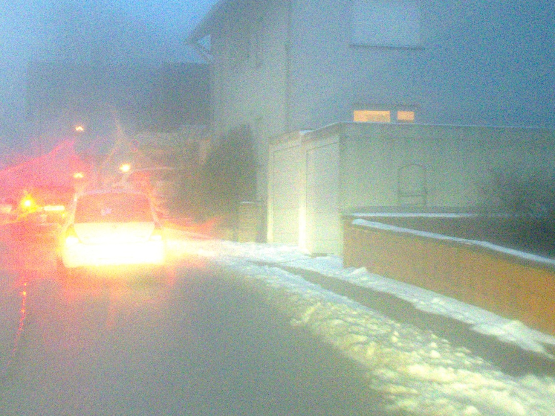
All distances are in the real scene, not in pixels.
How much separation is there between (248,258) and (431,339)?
1204cm

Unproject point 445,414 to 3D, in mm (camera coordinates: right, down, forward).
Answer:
(1091, 1332, 8392)

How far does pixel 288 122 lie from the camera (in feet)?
108

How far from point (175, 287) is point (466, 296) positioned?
5.57 meters

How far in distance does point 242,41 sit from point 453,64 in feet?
30.2

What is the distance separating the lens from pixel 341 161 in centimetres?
2404

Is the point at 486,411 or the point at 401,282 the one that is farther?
the point at 401,282

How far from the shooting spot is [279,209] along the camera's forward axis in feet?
94.0

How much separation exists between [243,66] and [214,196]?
6877 millimetres

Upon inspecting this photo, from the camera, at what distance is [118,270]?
18.6 metres

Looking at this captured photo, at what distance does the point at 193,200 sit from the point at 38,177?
721 centimetres

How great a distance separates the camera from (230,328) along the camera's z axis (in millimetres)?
13420

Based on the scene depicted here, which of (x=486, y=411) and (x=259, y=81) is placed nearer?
(x=486, y=411)

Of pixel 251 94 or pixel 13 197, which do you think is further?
pixel 251 94

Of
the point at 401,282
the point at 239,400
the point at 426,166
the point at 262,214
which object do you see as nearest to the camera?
the point at 239,400

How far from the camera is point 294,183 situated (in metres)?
27.6

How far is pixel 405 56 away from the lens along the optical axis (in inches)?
1261

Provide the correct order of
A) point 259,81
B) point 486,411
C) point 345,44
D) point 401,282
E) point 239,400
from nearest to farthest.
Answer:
point 486,411 < point 239,400 < point 401,282 < point 345,44 < point 259,81

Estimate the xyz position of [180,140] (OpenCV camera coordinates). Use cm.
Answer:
(-366, -253, 4862)

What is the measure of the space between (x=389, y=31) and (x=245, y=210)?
5.68 meters

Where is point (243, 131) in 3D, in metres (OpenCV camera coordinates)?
(-1.05, -2.31, 39.38)

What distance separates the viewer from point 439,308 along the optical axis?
569 inches

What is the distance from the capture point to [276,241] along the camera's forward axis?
28591 millimetres
